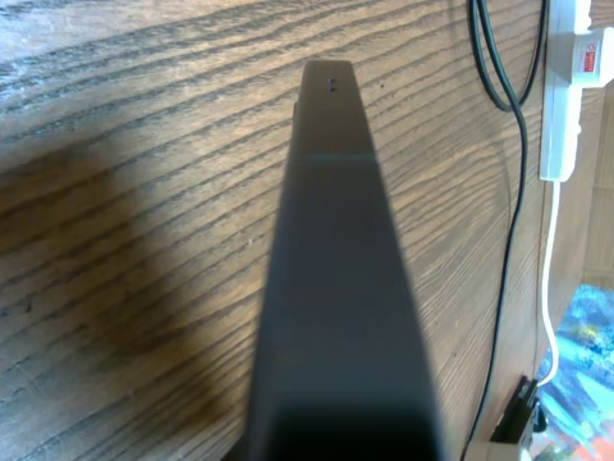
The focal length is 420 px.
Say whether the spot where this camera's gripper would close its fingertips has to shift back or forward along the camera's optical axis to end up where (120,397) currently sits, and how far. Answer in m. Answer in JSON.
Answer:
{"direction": "forward", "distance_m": 0.035}

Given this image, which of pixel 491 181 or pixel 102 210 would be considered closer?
pixel 102 210

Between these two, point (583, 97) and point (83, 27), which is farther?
point (583, 97)

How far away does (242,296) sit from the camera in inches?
6.25

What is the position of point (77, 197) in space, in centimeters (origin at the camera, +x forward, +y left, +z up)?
(11.2, 6.0, 0.9)

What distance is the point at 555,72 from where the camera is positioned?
0.387m

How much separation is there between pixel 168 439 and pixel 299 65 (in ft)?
0.435

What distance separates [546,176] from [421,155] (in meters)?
0.279

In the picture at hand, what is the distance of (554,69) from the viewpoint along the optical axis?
1.270 feet

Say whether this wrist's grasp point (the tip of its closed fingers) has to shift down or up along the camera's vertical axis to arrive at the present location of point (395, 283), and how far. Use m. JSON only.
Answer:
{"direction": "up", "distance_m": 0.028}

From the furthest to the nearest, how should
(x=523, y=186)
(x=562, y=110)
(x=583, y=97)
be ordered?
(x=583, y=97) > (x=562, y=110) > (x=523, y=186)

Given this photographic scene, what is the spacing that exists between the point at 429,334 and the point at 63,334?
238 millimetres

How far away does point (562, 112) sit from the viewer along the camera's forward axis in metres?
0.405

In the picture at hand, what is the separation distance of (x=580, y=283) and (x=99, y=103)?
92.7cm

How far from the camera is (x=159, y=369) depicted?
0.138 m

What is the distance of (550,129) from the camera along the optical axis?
41.7 cm

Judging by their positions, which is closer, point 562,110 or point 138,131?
point 138,131

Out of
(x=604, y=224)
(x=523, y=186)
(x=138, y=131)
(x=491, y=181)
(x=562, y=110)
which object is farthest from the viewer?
(x=604, y=224)

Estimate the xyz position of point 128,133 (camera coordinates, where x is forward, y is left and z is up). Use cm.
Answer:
(11.9, 5.0, 2.7)

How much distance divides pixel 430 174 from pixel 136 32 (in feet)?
0.613

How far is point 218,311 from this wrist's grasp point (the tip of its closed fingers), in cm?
6.8

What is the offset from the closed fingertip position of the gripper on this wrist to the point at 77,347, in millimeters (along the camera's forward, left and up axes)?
(23, 68, 2)

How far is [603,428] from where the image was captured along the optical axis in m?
0.899

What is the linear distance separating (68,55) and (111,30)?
14 millimetres

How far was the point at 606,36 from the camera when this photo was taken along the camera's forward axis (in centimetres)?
34.7

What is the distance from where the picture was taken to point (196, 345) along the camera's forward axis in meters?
0.147

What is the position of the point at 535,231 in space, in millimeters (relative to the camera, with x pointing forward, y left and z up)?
(468, -267, -1)
